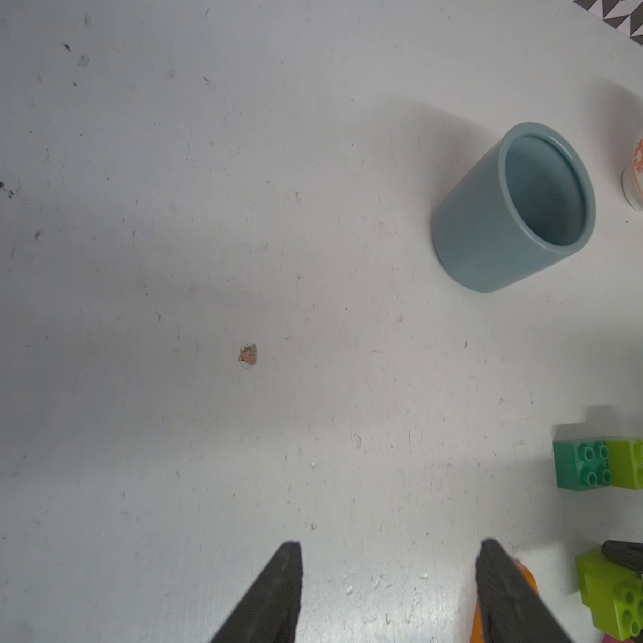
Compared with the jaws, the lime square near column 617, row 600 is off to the right.
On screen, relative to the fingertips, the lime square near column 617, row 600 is lower.
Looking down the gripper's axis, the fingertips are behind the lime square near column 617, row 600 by 7 centimetres.
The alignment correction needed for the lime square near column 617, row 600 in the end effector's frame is 16 centimetres right and 15 centimetres down.
